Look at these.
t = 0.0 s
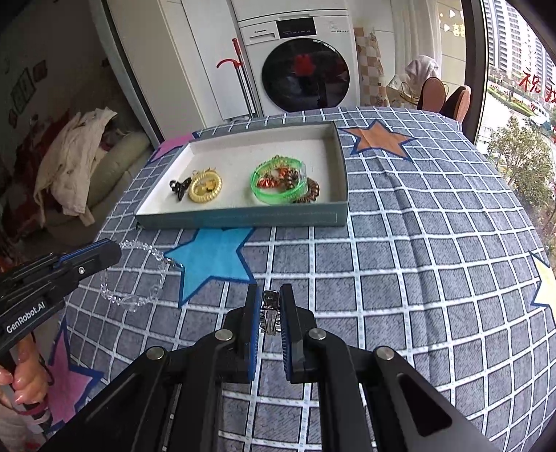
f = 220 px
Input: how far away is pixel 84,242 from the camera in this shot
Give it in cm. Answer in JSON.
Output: {"answer_cm": 102.0}
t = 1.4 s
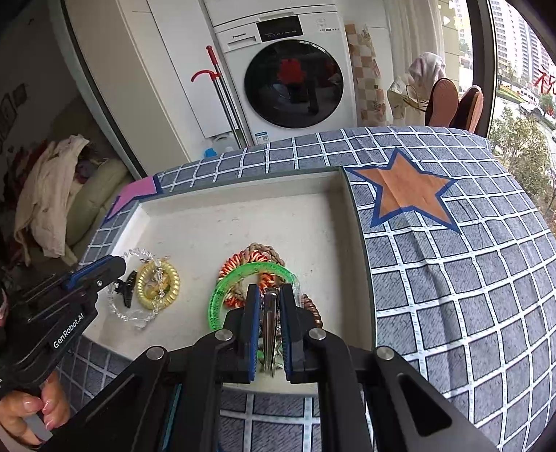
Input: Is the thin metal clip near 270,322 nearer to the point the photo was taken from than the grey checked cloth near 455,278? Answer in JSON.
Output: {"answer": true}
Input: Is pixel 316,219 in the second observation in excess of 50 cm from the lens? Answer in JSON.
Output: {"answer": false}
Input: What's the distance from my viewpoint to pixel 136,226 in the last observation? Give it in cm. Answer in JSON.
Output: {"answer_cm": 28.0}
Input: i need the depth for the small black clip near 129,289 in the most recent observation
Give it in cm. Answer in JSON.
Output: {"answer_cm": 20.4}
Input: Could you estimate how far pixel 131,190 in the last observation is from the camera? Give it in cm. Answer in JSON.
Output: {"answer_cm": 40.4}
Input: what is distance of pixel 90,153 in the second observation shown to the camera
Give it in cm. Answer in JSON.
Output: {"answer_cm": 83.9}
